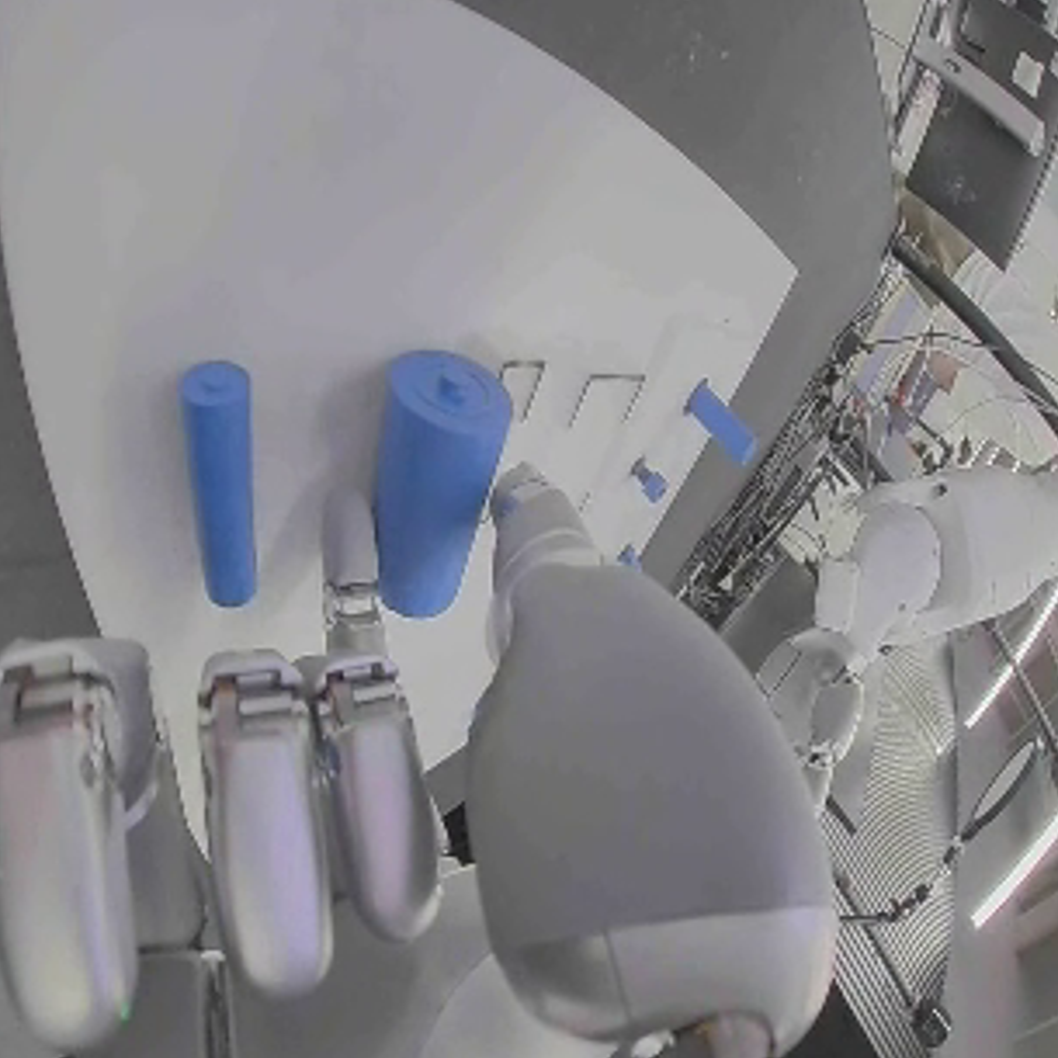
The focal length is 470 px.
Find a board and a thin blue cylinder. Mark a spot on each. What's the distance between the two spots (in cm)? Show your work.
Board: pixel (241, 154), depth ≈ 6.5 cm
Thin blue cylinder: pixel (220, 480), depth ≈ 8.9 cm
Difference in the image plane ≈ 4.6 cm
Depth difference = 8.9 - 6.5 = 2.4 cm
Distance = √(difference in the image plane² + depth difference²) = √(4.6² + 2.4²) = 5.2 cm
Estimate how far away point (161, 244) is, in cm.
6.6
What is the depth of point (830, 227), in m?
0.245
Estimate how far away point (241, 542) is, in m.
0.103
